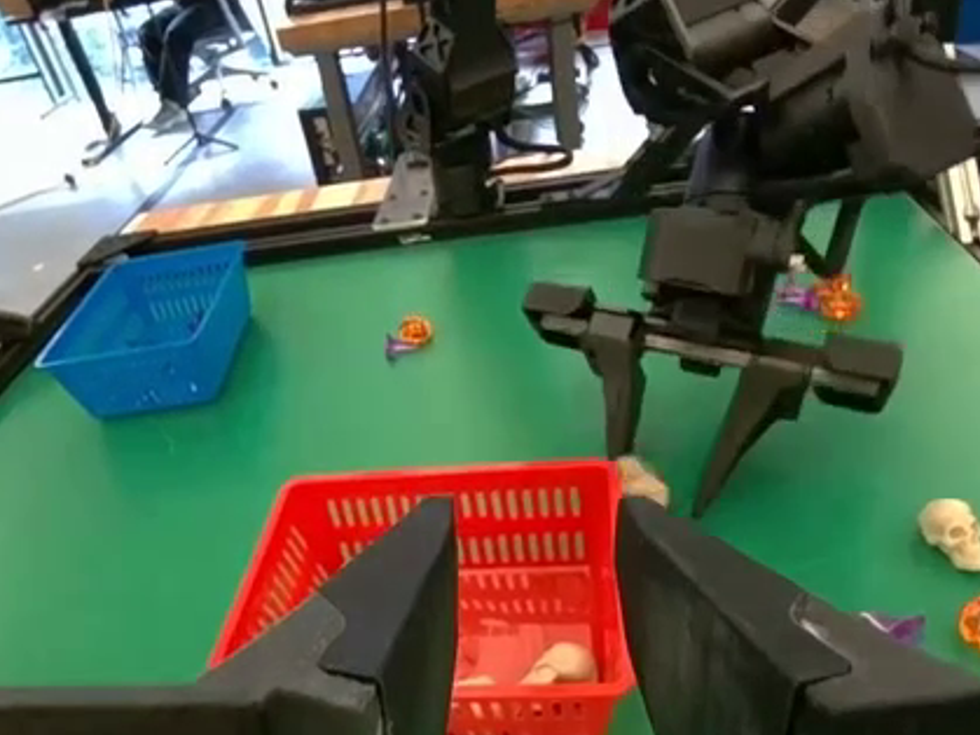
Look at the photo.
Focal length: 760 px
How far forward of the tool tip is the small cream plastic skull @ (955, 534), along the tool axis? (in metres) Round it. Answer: 0.19m
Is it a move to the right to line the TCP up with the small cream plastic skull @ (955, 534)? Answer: Yes
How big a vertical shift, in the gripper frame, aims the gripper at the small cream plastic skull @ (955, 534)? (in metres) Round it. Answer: Down: 0.11m
